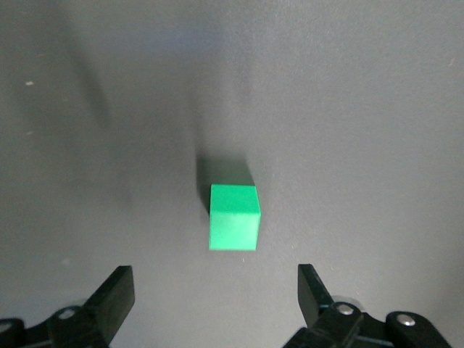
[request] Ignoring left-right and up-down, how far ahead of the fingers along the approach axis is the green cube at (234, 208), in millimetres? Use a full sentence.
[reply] Looking down the gripper's axis, the fingertips are behind the green cube at (234, 208) by 31 millimetres.
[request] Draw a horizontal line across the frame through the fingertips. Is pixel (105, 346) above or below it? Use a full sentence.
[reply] Pixel (105, 346) appears below the fingertips in the frame.
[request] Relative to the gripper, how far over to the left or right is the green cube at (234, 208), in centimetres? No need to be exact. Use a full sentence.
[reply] The TCP must translate sideways to align with the green cube at (234, 208), by 1 centimetre right.
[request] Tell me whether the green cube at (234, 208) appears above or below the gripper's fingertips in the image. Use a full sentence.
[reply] The green cube at (234, 208) appears above the gripper's fingertips in the image.
